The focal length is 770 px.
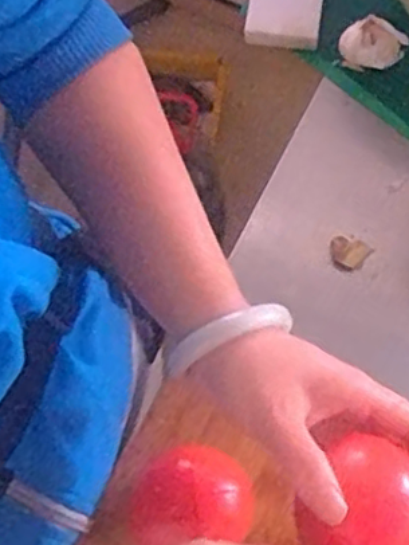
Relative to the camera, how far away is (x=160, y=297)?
391mm

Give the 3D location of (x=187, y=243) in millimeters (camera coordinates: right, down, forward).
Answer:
(-8, -15, 387)

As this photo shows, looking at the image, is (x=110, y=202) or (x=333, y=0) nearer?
(x=110, y=202)

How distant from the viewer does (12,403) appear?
1.375 feet

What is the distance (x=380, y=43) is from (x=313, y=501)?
1.262ft

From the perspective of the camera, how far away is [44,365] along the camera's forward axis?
43.2 centimetres

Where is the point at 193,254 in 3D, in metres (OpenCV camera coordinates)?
(-0.005, -0.009, 0.386)

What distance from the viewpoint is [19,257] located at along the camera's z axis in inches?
14.14

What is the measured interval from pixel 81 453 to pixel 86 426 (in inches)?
0.55

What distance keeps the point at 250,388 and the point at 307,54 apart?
1.175 ft

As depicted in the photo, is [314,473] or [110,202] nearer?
[314,473]

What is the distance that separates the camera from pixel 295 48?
0.622m

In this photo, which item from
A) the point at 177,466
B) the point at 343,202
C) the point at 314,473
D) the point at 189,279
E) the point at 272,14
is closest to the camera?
the point at 314,473

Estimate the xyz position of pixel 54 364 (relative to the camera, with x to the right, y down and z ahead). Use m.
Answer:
(-0.079, 0.048, 0.435)

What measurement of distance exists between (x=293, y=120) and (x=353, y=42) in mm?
796

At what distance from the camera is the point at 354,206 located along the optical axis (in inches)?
27.79

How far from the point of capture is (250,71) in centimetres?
140.2

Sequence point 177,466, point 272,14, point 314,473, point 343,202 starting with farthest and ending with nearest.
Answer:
point 343,202
point 272,14
point 177,466
point 314,473

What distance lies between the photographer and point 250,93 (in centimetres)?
140.7

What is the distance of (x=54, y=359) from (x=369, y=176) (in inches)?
14.84

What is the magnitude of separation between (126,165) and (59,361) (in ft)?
0.384

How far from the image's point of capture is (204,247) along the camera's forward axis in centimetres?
38.9

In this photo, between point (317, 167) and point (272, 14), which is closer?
point (272, 14)
